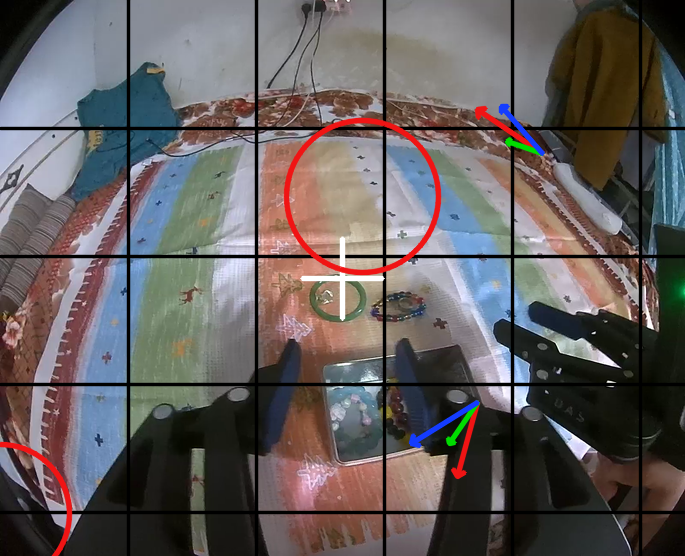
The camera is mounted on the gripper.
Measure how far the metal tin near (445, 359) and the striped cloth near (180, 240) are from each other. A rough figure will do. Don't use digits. Four hundred twenty-seven millimetres.
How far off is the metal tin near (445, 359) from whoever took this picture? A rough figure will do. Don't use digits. Two hundred fifty-five millimetres.
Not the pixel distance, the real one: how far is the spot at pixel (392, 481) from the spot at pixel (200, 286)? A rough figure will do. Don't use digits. Three hundred thirty-four millimetres.
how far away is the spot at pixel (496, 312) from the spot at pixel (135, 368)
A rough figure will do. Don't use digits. Five hundred nine millimetres.
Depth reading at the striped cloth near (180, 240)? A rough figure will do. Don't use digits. Three hundred seventy-two millimetres.
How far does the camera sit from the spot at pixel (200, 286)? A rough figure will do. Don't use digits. Three hundred twenty-two millimetres.
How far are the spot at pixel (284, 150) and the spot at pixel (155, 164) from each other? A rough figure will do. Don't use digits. Three hundred seventy-five millimetres.
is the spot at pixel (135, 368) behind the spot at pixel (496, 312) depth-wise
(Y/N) N.
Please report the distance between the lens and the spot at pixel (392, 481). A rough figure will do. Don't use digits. Two hundred two millimetres.
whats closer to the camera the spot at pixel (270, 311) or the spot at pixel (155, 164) The spot at pixel (270, 311).
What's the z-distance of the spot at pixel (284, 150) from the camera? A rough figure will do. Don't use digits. Five hundred eighty-four millimetres.
